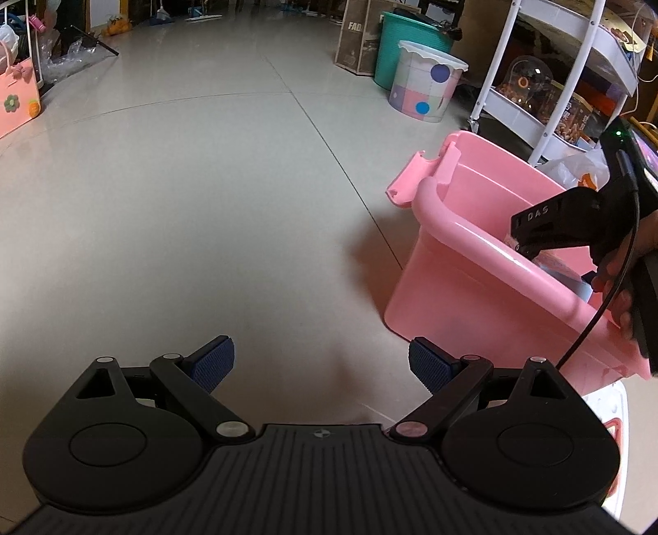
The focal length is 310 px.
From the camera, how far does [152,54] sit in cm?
92.0

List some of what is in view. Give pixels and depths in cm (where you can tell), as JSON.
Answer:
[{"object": "green tub", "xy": [394, 41]}, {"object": "white wheeled shelf cart", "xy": [567, 94]}, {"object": "pink bin", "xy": [464, 288], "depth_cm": 20.7}, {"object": "cardboard box", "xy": [355, 37], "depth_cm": 81.6}, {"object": "spotted bucket", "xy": [423, 86], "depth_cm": 62.2}]

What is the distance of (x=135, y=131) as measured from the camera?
47.9cm

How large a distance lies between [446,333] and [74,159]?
2.117 feet

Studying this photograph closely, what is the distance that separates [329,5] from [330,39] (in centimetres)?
263.6

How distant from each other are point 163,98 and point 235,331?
0.647m

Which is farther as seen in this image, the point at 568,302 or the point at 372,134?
the point at 372,134

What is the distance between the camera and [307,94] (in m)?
0.681

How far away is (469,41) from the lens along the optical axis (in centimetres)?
72.1

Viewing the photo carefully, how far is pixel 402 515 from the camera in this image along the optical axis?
3.7cm

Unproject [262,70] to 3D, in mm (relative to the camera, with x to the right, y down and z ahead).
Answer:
(-182, -610, 792)

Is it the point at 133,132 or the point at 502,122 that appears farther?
the point at 502,122

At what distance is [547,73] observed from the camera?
1.513 feet

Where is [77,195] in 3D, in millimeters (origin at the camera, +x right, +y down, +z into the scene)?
(-370, -113, 349)

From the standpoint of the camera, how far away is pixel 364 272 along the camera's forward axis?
0.346 metres

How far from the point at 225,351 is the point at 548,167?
558 mm

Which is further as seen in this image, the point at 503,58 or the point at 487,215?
the point at 503,58

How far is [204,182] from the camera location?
0.400 m
